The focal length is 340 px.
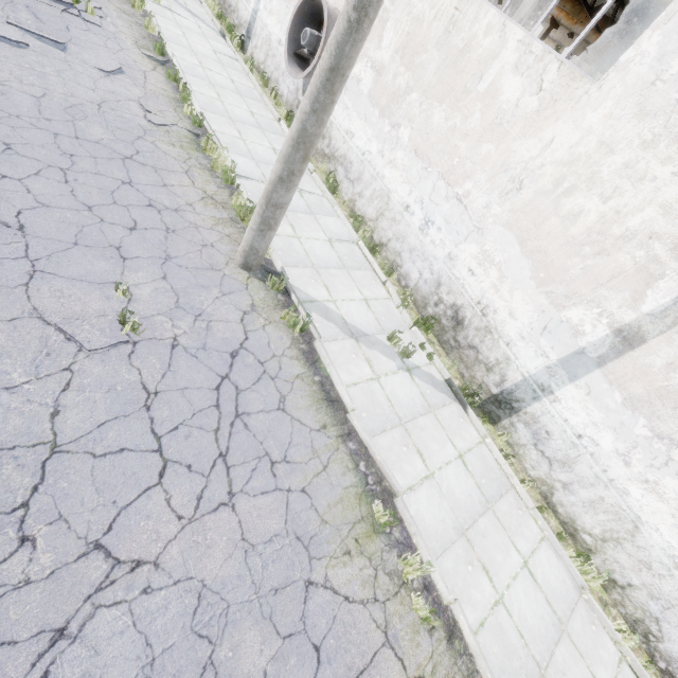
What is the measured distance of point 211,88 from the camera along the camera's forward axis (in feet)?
35.0

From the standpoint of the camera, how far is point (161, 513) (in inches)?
147

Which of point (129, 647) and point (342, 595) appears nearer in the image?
point (129, 647)

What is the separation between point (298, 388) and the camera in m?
5.66

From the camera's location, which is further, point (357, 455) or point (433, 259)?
point (433, 259)

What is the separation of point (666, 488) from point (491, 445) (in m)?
2.77

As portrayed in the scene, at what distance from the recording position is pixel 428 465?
614 centimetres

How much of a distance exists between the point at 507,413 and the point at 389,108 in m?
8.39

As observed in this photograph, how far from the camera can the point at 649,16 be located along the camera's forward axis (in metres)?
16.0

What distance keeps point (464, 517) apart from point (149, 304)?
625 centimetres

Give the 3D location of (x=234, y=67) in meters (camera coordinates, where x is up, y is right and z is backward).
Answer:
(10.23, -3.93, -12.77)

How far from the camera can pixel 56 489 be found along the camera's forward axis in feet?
11.2

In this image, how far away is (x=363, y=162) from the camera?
10.0 metres

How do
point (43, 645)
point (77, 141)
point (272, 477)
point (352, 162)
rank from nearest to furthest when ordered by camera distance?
point (43, 645) → point (272, 477) → point (77, 141) → point (352, 162)

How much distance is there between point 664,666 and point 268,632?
7454 millimetres

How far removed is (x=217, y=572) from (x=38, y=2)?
525 inches

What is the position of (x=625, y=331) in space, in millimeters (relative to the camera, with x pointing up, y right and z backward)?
(139, 5019, -5938)

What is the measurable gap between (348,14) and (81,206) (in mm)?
4901

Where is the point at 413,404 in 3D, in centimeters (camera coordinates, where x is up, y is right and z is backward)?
(-133, 152, -690)

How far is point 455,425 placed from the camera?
718cm

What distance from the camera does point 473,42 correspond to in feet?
24.1

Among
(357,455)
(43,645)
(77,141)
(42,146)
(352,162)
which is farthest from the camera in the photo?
(352,162)

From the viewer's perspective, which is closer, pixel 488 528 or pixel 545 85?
pixel 488 528
